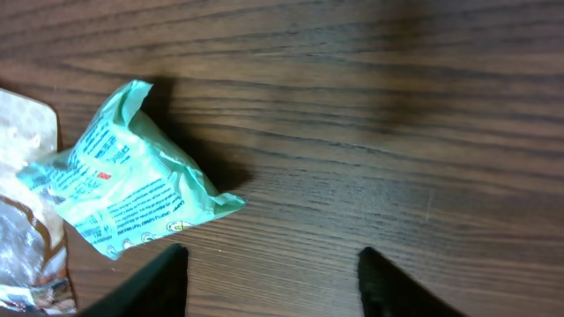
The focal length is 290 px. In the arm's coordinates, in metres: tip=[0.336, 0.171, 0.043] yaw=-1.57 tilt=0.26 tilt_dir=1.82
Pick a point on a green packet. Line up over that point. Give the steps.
Green packet: at (128, 188)
Spot straight below the gripper: (306, 180)
Error right in the picture ~ -0.079 m
Error up in the picture ~ 0.000 m
Picture right, in the arm's axes = (cos(yaw), sin(yaw)) = (cos(-1.57), sin(-1.57)) = (0.001, -1.000)
Picture up, in the arm's axes = (-sin(yaw), cos(yaw)) = (1.000, 0.001)
Move = error right * picture right + error up * picture up = -0.079 * (0.001, -1.000) + 0.000 * (1.000, 0.001) = (0.000, 0.079) m
Goal = tip + move = (0.336, 0.171) + (0.000, 0.079) = (0.336, 0.250) m
Distance to move = sqrt(0.000**2 + 0.079**2) = 0.079 m
Lined up to begin with (within 0.02 m)? 0.079 >= 0.02, so no
